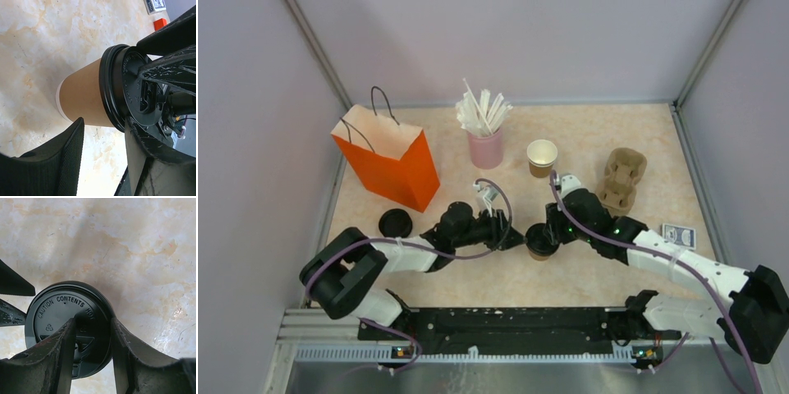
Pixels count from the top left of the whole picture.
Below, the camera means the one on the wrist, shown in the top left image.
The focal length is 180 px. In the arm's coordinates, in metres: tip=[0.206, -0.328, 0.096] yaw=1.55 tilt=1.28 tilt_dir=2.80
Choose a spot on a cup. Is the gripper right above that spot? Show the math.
Cup: pixel (85, 94)
Spot straight below the gripper: (104, 120)
Offset right in the picture ≈ -0.008 m
Offset up in the picture ≈ 0.025 m
Picture right, in the arm's axes = (cos(yaw), sin(yaw)) = (cos(1.55), sin(1.55)) = (0.021, 1.000)
Picture up, in the arm's axes = (-sin(yaw), cos(yaw)) = (-1.000, 0.021)
Move = offset right × picture right + offset up × picture up = -0.008 × (0.021, 1.000) + 0.025 × (-1.000, 0.021) = (-0.025, -0.007) m
Target = tip + move = (0.206, -0.328) + (-0.025, -0.007) = (0.181, -0.335) m
Length of the move = √((-0.025)² + (-0.007)²) = 0.026 m
Lined up (within 0.02 m)? 0.026 ≥ 0.02, so no
